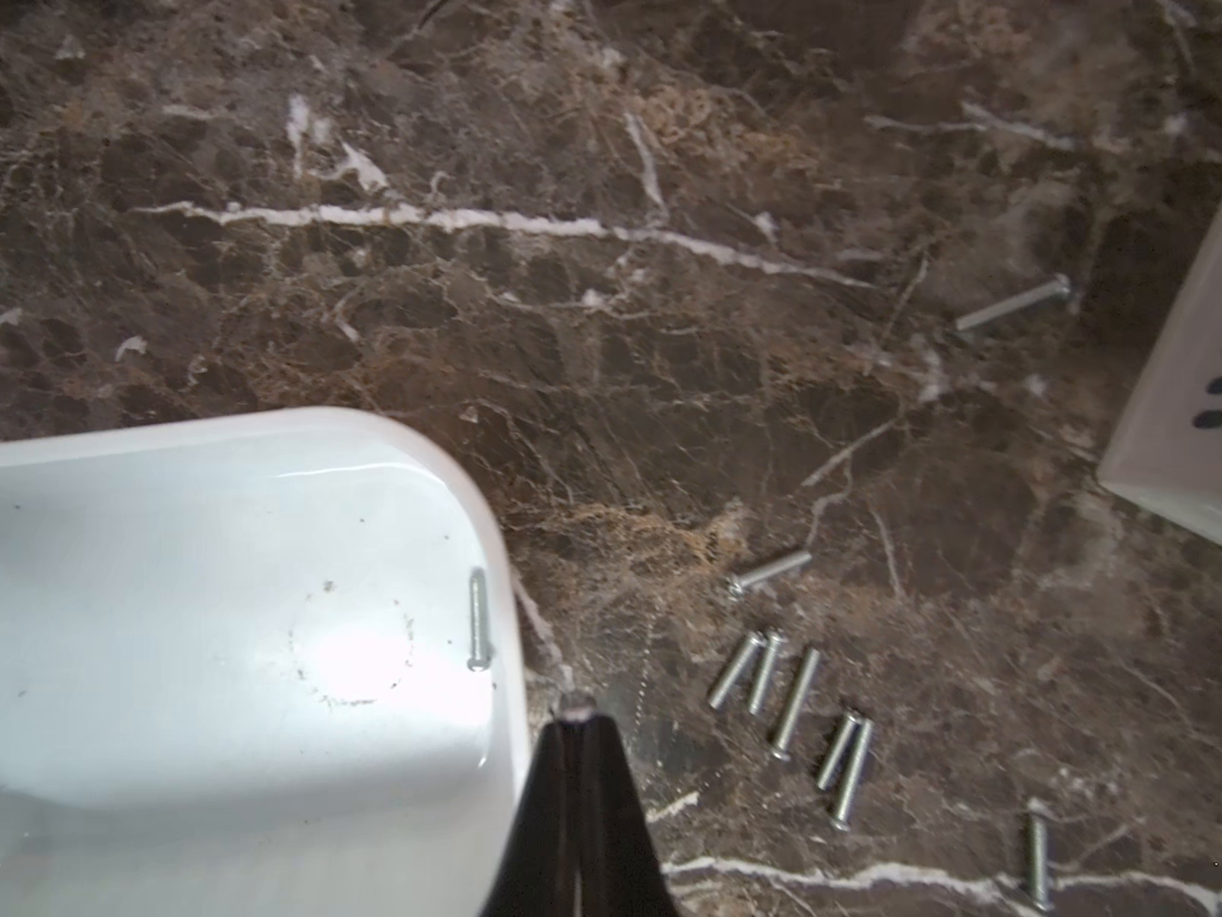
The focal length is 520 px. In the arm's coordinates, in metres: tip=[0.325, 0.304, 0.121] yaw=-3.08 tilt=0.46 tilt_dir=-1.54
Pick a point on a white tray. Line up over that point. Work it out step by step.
White tray: at (168, 708)
Where the gripper would land: (565, 595)
Offset right in the image ≈ -0.154 m
Offset up in the image ≈ -0.041 m
Image right, in the arm's axes = (cos(yaw), sin(yaw)) = (cos(-3.08), sin(-3.08)) = (-0.998, -0.062)
Image up, in the arm's axes = (-sin(yaw), cos(yaw)) = (0.062, -0.998)
Move = offset right × image right + offset up × image up = -0.154 × (-0.998, -0.062) + (-0.041) × (0.062, -0.998) = (0.151, 0.050) m
Goal = tip + move = (0.325, 0.304) + (0.151, 0.050) = (0.476, 0.354) m
Length of the move = √(0.151² + 0.050²) = 0.159 m
Lined up already (within 0.02 m)? 0.159 ≥ 0.02, so no
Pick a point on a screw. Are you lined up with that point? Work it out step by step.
Screw: at (783, 730)
Where the gripper would land: (565, 595)
Offset right in the image ≈ 0.088 m
Offset up in the image ≈ -0.050 m
Image right, in the arm's axes = (cos(yaw), sin(yaw)) = (cos(-3.08), sin(-3.08)) = (-0.998, -0.062)
Image up, in the arm's axes = (-sin(yaw), cos(yaw)) = (0.062, -0.998)
Move = offset right × image right + offset up × image up = 0.088 × (-0.998, -0.062) + (-0.050) × (0.062, -0.998) = (-0.091, 0.044) m
Goal = tip + move = (0.325, 0.304) + (-0.091, 0.044) = (0.234, 0.348) m
Length of the move = √((-0.091)² + 0.044²) = 0.101 m
Lined up (within 0.02 m)? 0.101 ≥ 0.02, so no
